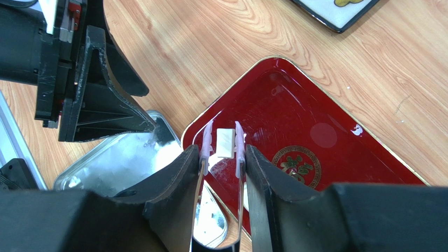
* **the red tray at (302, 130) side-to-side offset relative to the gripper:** right 9.5 cm
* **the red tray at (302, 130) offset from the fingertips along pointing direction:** 8.0 cm
